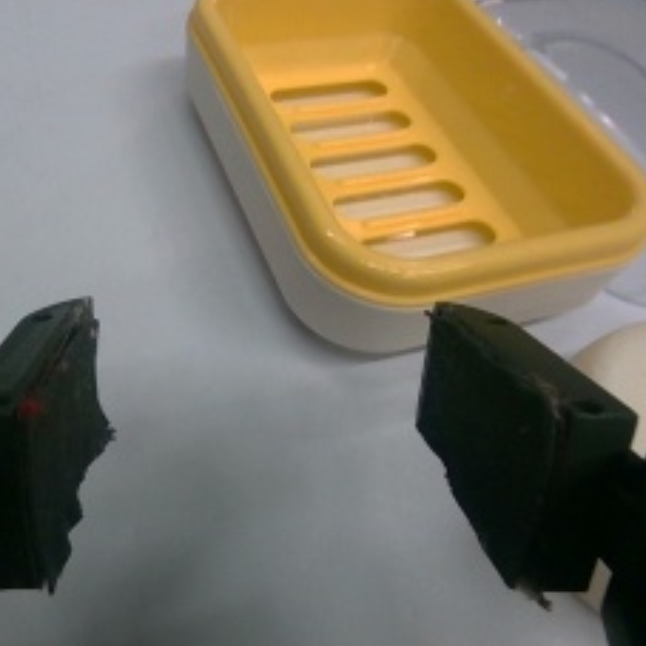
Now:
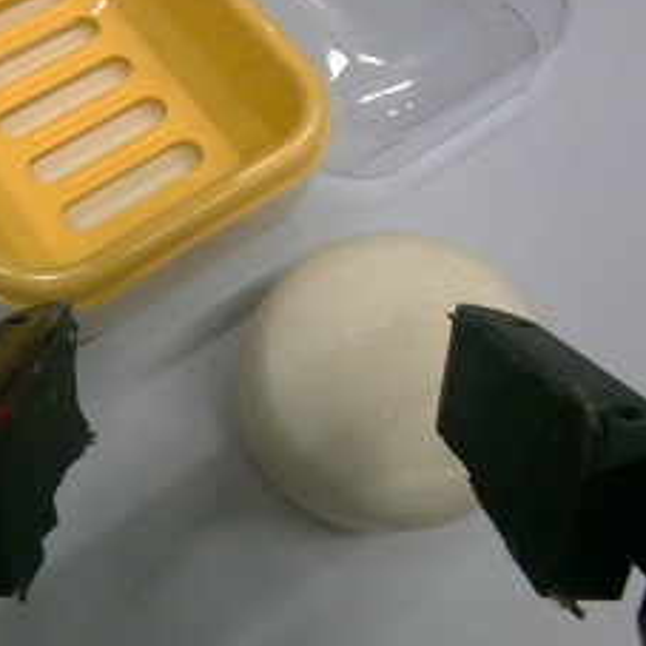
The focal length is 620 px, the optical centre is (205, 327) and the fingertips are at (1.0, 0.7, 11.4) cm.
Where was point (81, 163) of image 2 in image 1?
[379, 214]
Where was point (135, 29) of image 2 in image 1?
[442, 130]
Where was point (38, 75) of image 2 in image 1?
[352, 140]
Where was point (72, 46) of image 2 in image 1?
[381, 131]
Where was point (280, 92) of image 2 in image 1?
[598, 189]
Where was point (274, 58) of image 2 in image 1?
[602, 156]
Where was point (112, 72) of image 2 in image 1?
[412, 159]
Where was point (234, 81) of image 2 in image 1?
[541, 180]
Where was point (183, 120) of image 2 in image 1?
[478, 205]
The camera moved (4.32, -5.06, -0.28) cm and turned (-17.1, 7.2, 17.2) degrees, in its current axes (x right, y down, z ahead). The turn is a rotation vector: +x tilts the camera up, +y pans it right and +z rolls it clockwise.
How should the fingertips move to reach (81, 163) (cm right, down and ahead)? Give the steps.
Same point in image 1: (379, 214)
Lens distortion: small
With the camera's turn undone = (379, 214) rotated by (17.1, -7.2, -17.2) degrees = (239, -28)
Shift in y = -28 - 163 = -191 px
Pixels from centre = -28 - 327 = -355 px
Depth = (focal length × move down - pixels from centre × move ahead) / shift = (620 × (-5.06) - (-355) × (-0.28)) / (-191) = (-3137.2 - 99.4) / (-191) = -3236.6 / (-191) = 16.9 cm
Right of the camera = (x - centre x) × depth / focal length = (81 - 205) × 16.9 / 620 = -3.4 cm
Down from the camera = (y - centre y) × depth / focal length = (163 - 327) × 16.9 / 620 = -4.5 cm
Offset = (right, down, depth) - fingertips = (-3.4, -4.5, 16.9) - (1.0, 0.7, 11.4) = (-4.4, -5.2, 5.5) cm
Would the fingertips close on that exact spot? no
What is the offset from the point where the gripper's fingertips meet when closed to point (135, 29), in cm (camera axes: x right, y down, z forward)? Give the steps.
Same point in image 1: (442, 130)
Lens distortion: small
With the camera's turn undone = (442, 130) rotated by (17.1, -7.2, -17.2) degrees = (283, -151)
Shift in y = -151 - 29 = -180 px
Pixels from centre = -151 - 327 = -478 px
Depth = (focal length × move down - pixels from centre × move ahead) / shift = (620 × (-5.06) - (-478) × (-0.28)) / (-180) = (-3137.2 - 133.84) / (-180) = -3271.04 / (-180) = 18.2 cm
Right of the camera = (x - centre x) × depth / focal length = (135 - 205) × 18.2 / 620 = -2.1 cm
Down from the camera = (y - centre y) × depth / focal length = (29 - 327) × 18.2 / 620 = -8.7 cm
Offset = (right, down, depth) - fingertips = (-2.1, -8.7, 18.2) - (1.0, 0.7, 11.4) = (-3.1, -9.4, 6.8) cm
Would the fingertips close on that exact spot? no
